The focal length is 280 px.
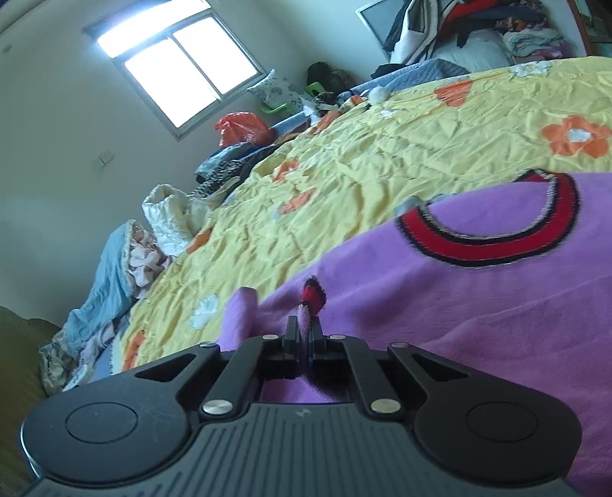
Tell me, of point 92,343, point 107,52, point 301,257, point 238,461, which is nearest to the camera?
point 238,461

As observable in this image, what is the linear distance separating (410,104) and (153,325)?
700mm

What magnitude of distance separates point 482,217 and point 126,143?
2.362m

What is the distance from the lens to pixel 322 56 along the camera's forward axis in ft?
8.127

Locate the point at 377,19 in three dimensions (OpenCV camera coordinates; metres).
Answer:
(0.624, -2.035, 1.760)

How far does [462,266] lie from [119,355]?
0.800 m

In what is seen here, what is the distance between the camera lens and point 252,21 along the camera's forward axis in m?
2.203

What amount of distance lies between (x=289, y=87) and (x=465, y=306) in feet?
8.686

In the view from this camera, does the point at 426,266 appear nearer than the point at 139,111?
Yes

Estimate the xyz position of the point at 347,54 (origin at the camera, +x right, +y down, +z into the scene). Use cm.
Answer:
(42.9, -201.9, 231.3)

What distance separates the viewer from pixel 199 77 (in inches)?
80.44

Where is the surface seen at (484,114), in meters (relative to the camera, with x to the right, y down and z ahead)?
(0.267, -0.212, 0.324)

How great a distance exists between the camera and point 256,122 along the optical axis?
4.887ft

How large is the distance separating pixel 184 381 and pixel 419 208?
0.799 ft

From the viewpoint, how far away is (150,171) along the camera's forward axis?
6.343 feet

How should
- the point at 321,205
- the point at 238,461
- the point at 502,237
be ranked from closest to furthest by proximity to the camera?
the point at 238,461 → the point at 502,237 → the point at 321,205

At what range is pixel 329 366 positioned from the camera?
8.9 centimetres

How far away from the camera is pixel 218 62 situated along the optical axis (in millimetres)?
2115

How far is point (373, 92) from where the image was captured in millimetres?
646

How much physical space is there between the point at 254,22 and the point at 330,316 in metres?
3.242

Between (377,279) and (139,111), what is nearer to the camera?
(377,279)

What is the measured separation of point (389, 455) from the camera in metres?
0.041
